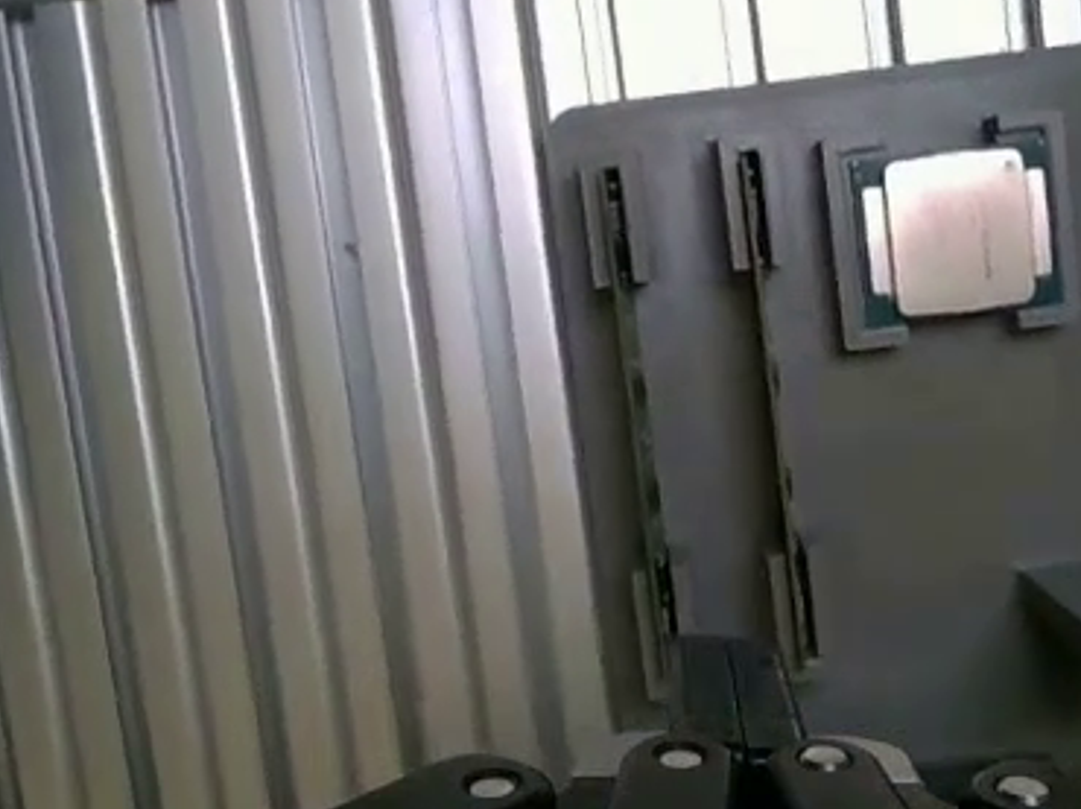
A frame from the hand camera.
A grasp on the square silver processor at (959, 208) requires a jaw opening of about 1.5 in.
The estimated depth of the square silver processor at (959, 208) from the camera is 11.9 in.
